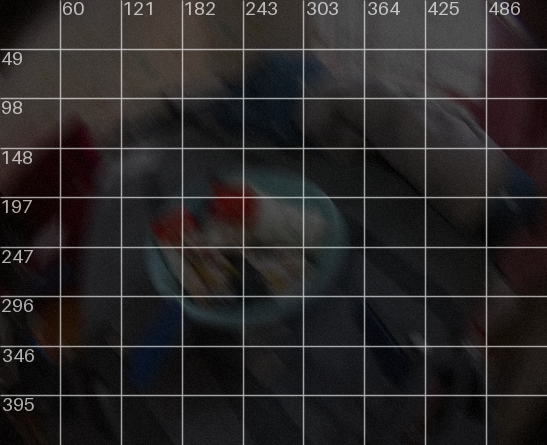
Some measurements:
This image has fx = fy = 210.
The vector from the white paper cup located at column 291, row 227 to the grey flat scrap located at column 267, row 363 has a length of 17.5 cm.
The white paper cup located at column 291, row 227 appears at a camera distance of 25.7 cm.
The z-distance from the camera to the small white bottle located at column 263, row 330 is 25.6 cm.
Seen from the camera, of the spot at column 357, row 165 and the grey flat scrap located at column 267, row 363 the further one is the spot at column 357, row 165.
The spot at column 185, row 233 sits 24.8 cm from the camera.
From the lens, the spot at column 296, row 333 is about 26.5 cm away.
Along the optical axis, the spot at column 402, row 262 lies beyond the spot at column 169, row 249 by 8.0 cm.
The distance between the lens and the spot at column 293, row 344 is 25.5 cm.
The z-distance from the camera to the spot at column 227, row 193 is 25.7 cm.
